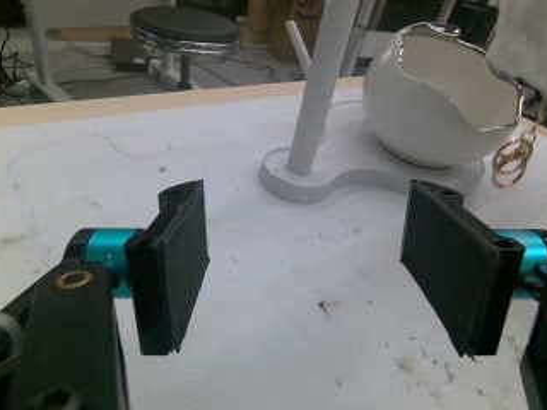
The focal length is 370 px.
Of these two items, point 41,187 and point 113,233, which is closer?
point 113,233

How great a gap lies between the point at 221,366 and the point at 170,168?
163mm

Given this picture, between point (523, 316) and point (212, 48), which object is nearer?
point (523, 316)

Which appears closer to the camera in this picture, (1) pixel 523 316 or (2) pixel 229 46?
(1) pixel 523 316

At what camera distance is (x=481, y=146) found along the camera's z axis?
0.30 metres

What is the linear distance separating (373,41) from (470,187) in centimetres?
219.6

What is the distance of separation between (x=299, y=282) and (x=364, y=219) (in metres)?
0.09

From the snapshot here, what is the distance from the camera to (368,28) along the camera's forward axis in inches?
90.00

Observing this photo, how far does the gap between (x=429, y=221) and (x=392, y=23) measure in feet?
8.74

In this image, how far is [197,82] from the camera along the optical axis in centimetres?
204.7

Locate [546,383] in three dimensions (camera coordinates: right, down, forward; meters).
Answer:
(0.050, 0.032, 0.067)

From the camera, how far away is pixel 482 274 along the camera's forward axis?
0.07 meters

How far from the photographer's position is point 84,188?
0.816 feet

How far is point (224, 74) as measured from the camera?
221.8cm

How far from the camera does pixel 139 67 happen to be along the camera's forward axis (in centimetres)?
201.2

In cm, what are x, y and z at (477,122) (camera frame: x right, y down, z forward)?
(19.4, -7.9, 35.1)

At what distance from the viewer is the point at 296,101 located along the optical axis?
43.5cm

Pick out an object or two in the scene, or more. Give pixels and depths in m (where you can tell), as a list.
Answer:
- hanging rings (513,158)
- bowl (423,110): 0.285 m
- post (317,94): 0.254 m
